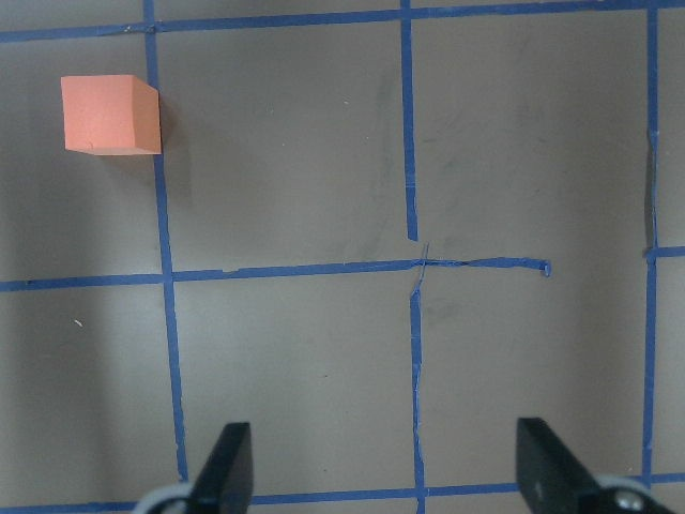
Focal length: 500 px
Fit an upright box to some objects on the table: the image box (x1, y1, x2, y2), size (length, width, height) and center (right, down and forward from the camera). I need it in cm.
orange cube: [61, 75, 162, 155]; [6.5, 6.4, 6.1]; [-20.3, -12.3, 44.8] cm

